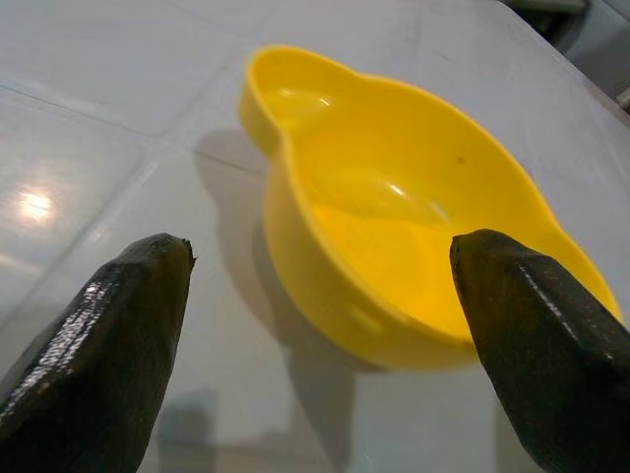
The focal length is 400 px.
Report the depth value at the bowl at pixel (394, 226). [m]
About 0.192 m.
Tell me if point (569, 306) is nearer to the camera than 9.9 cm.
yes
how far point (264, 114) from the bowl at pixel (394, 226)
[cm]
My estimate is 8.8 cm.
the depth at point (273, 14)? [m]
Depth: 0.251 m.
